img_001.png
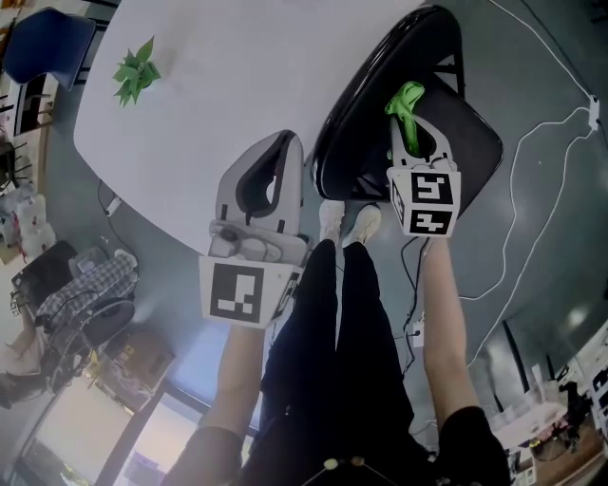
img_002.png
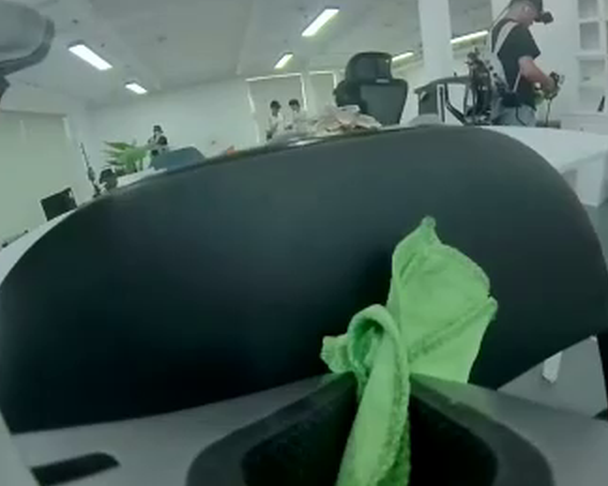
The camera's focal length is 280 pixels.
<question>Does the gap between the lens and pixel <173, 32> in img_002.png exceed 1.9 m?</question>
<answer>yes</answer>
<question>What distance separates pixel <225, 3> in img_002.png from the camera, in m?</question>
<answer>2.82 m or so.</answer>
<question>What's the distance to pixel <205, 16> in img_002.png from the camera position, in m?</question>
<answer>That's 3.05 m.</answer>
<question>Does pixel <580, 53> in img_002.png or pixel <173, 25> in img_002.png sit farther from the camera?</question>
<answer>Pixel <173, 25> in img_002.png sits farther back.</answer>
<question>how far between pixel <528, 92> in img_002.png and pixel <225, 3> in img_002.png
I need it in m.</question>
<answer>They're about 3.45 m apart.</answer>
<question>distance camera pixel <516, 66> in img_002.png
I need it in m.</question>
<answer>Around 1.09 m.</answer>
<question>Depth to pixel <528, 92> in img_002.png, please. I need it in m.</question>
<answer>Depth: 1.13 m.</answer>
